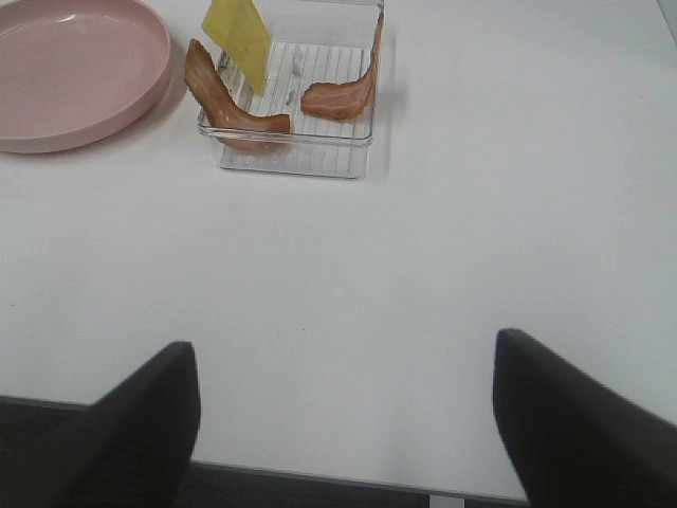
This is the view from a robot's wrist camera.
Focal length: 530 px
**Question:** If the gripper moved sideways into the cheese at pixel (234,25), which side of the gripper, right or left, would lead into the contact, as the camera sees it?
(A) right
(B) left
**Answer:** (B) left

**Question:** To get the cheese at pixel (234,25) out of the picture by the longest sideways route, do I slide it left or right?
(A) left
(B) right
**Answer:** (B) right

